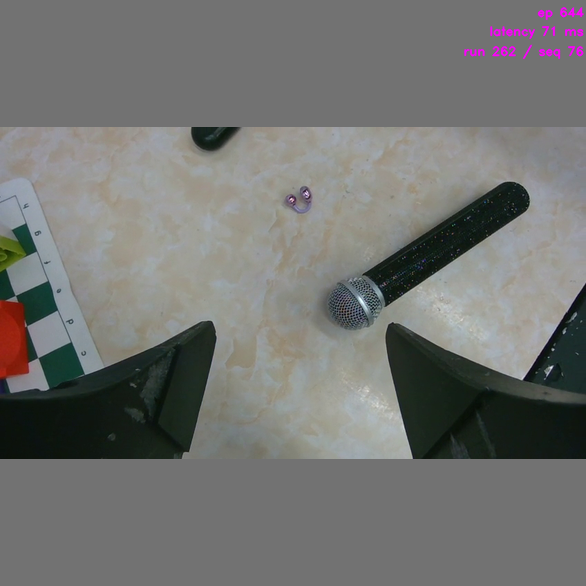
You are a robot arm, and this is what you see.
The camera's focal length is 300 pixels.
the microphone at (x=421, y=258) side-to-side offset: 4.7 inches right
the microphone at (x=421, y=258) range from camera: 11.3 inches
